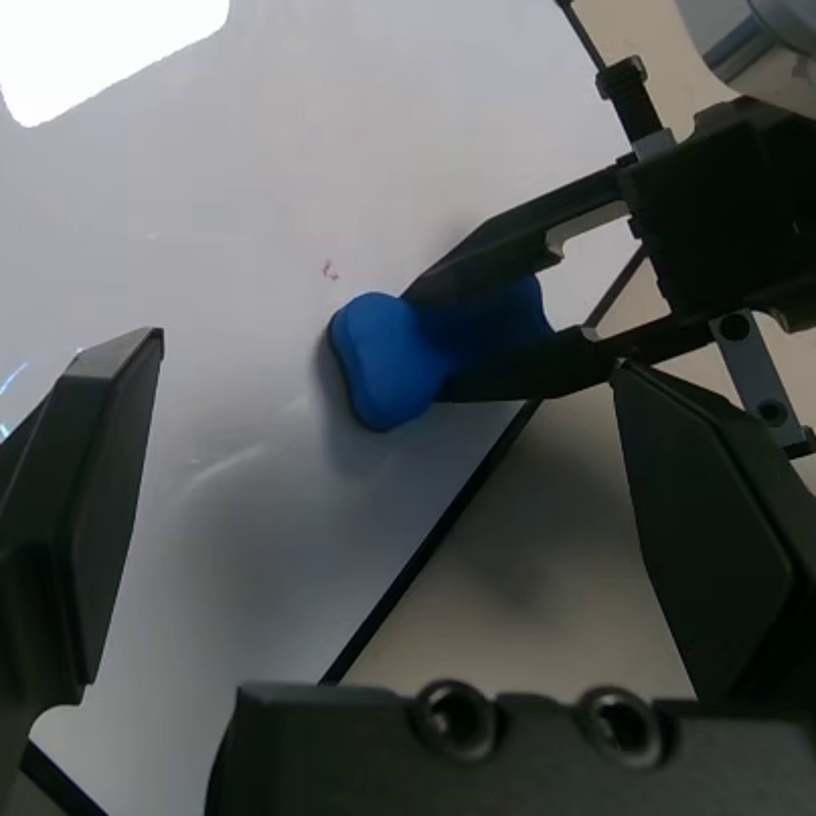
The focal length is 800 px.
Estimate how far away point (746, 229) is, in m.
0.186
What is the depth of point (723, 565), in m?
0.090
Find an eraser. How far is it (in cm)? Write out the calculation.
Location: (387, 363)
Edges: (343, 373), (542, 305)
Size in the image = √((542 - 343)² + (373 - 305)²) = 210 px
Actual size ≈ 6.8 cm
Depth = focal length × actual size / size in the image = 800 × 6.8 / 210 = 25.9 cm
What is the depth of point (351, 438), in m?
0.246
